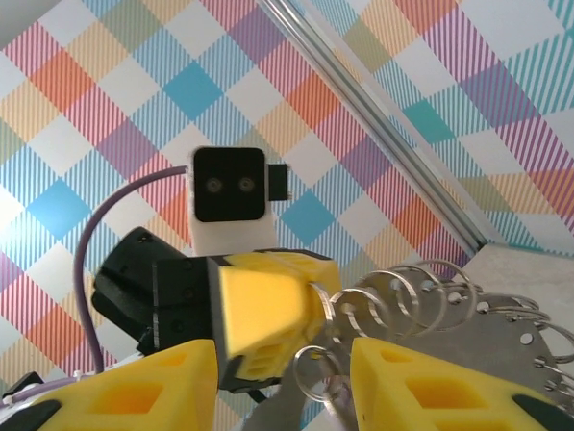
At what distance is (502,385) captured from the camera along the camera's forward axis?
6.7 cm

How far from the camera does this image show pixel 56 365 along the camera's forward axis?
2.390 feet

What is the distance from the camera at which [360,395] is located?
84mm

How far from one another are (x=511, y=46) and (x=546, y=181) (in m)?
0.223

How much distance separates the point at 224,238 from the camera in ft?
0.679

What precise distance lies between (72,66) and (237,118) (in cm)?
33.1

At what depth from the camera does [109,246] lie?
734mm

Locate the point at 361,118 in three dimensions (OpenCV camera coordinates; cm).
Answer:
(15.7, -20.6, 81.0)

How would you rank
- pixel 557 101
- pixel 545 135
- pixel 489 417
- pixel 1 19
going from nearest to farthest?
pixel 489 417 → pixel 557 101 → pixel 545 135 → pixel 1 19

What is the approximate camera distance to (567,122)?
1.525 ft

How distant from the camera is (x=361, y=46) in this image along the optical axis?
26.64 inches

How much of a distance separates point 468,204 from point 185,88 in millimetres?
628

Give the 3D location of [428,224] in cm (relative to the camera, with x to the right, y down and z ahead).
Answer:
(31.6, 2.0, 85.5)

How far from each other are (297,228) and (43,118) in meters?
0.542

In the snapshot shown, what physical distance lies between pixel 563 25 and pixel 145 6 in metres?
0.690

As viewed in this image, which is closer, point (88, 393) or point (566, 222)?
point (88, 393)

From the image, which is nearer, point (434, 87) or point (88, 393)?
point (88, 393)

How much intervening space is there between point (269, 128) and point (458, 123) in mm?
355

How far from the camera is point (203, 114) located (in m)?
0.758

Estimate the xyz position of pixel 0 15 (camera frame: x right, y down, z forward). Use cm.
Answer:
(-55.2, -38.4, 70.5)

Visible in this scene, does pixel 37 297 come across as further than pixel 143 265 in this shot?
Yes

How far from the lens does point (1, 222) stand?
70.2cm

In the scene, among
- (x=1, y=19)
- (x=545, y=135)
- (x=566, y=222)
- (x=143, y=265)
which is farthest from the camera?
(x=1, y=19)
